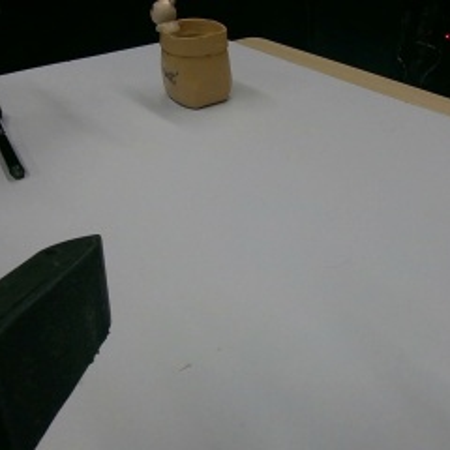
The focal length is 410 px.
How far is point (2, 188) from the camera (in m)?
0.335
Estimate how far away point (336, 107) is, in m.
0.457
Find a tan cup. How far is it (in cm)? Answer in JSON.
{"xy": [195, 70], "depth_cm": 42.7}
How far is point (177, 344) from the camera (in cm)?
21.8
